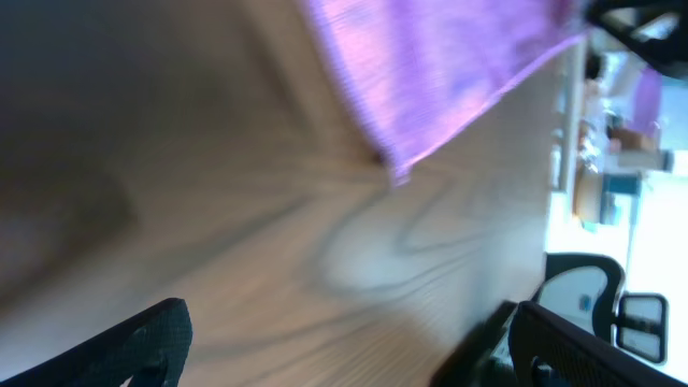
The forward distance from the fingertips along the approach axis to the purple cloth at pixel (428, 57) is 20.9 centimetres.
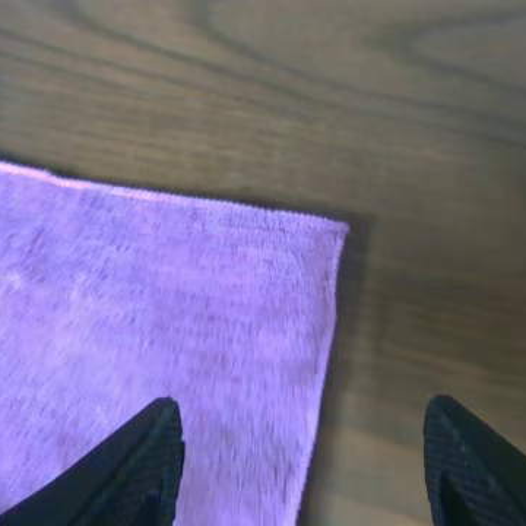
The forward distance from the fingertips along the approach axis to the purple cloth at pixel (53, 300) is 11.2 centimetres.
